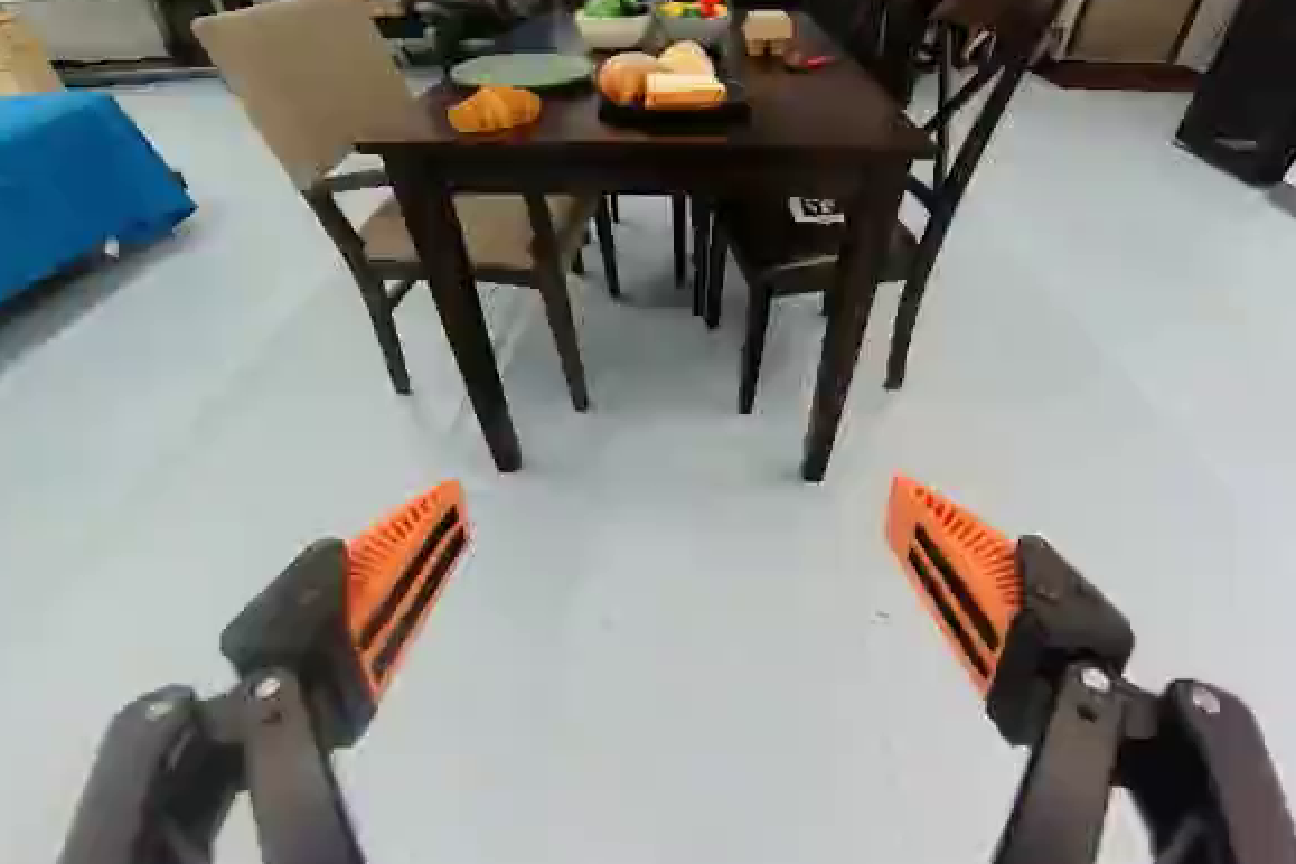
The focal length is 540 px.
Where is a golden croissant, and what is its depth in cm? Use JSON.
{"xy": [495, 113], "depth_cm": 73.6}
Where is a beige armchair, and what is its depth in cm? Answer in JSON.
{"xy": [321, 79], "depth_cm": 101.2}
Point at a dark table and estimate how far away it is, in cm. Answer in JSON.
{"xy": [681, 160], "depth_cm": 73.2}
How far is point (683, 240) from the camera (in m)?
1.75
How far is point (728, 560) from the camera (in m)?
1.05
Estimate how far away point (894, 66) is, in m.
1.23
